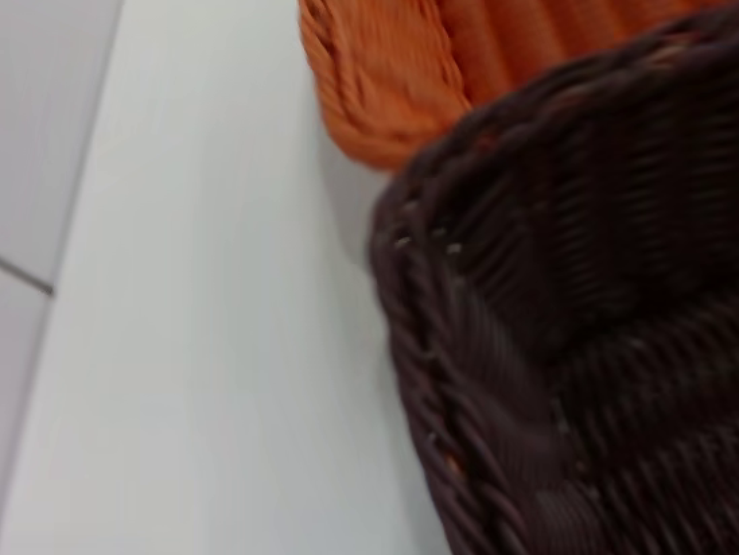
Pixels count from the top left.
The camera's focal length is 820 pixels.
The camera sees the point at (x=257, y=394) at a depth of 40.7 centimetres.
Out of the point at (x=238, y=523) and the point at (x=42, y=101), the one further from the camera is the point at (x=42, y=101).
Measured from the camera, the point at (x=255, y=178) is 46.9 centimetres away.
